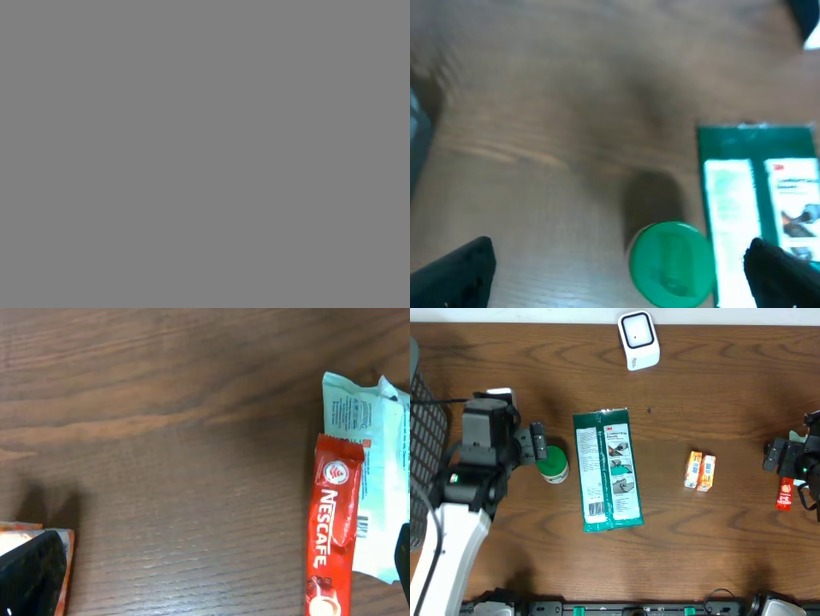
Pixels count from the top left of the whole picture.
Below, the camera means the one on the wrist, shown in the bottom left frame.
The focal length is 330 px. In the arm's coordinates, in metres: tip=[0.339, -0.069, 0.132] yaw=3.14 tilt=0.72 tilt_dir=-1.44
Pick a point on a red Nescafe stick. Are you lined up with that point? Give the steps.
Red Nescafe stick: pixel (333, 529)
Where the gripper would land, going straight down: (246, 542)
Offset right in the image: about 0.054 m
Offset up in the image: about 0.008 m
Image right, in the arm's axes = (cos(yaw), sin(yaw)) = (cos(3.14), sin(3.14)) = (-1.000, 0.002)
Image up, in the arm's axes = (-sin(yaw), cos(yaw)) = (-0.002, -1.000)
Move = offset right * image right + offset up * image up = 0.054 * (-1.000, 0.002) + 0.008 * (-0.002, -1.000) = (-0.054, -0.008) m
Target = tip + move = (0.339, -0.069) + (-0.054, -0.008) = (0.285, -0.077) m
Distance to move = sqrt((-0.054)^2 + (-0.008)^2) = 0.055 m
Lined up (within 0.02 m)? 0.055 >= 0.02, so no
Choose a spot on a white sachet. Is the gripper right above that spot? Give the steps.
White sachet: pixel (405, 458)
Where the gripper would land, going straight down: (246, 542)
Offset right in the image: about 0.102 m
Offset up in the image: about 0.051 m
Image right, in the arm's axes = (cos(yaw), sin(yaw)) = (cos(3.14), sin(3.14)) = (-1.000, 0.002)
Image up, in the arm's axes = (-sin(yaw), cos(yaw)) = (-0.002, -1.000)
Move = offset right * image right + offset up * image up = 0.102 * (-1.000, 0.002) + 0.051 * (-0.002, -1.000) = (-0.102, -0.051) m
Target = tip + move = (0.339, -0.069) + (-0.102, -0.051) = (0.237, -0.120) m
Distance to move = sqrt((-0.102)^2 + (-0.051)^2) = 0.114 m
Lined up (within 0.02 m)? 0.114 >= 0.02, so no
